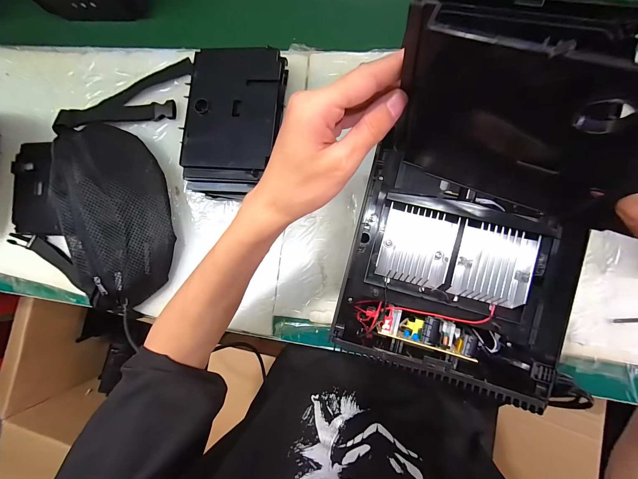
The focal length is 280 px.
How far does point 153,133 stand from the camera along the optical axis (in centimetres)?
44.8

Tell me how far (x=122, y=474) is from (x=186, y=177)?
1.051ft

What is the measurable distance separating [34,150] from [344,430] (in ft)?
2.143

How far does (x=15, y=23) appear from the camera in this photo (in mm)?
562

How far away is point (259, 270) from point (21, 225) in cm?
42.1

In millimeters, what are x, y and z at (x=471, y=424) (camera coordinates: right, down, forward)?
(220, 268, 406)

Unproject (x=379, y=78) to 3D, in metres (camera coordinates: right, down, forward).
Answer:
(0.035, -0.093, 0.161)

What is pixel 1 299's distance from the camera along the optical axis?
0.978 metres

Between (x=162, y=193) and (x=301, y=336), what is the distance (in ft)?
0.976

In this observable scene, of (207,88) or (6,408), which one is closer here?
(207,88)

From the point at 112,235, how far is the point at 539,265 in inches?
20.36

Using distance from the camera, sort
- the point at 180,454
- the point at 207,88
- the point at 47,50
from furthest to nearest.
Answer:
the point at 47,50, the point at 207,88, the point at 180,454

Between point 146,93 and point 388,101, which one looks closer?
point 388,101

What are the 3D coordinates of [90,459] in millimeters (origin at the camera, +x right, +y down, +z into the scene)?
(-159, 153, 194)

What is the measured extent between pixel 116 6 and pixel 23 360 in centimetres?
104.8

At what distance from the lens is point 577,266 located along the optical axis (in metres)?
0.241

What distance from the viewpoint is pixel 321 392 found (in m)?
0.371

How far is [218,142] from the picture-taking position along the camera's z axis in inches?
14.85

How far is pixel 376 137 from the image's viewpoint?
0.180 metres

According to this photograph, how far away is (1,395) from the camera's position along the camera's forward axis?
2.844ft

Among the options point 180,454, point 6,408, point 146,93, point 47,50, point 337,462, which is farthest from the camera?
point 6,408

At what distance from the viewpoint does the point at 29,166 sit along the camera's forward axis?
46.9cm

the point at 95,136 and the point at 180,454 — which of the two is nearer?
the point at 180,454
